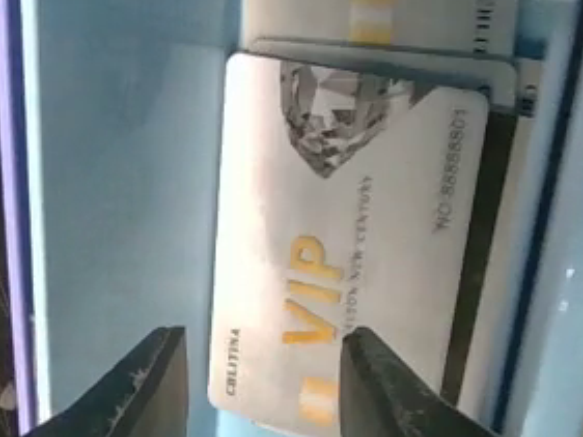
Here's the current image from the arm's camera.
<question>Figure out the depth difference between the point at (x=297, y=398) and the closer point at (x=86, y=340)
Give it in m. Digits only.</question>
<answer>0.039</answer>
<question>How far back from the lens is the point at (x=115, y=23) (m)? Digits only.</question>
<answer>0.146</answer>
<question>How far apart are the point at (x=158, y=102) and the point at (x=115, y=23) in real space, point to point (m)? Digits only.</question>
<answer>0.021</answer>
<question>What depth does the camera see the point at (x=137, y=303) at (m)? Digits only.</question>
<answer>0.178</answer>
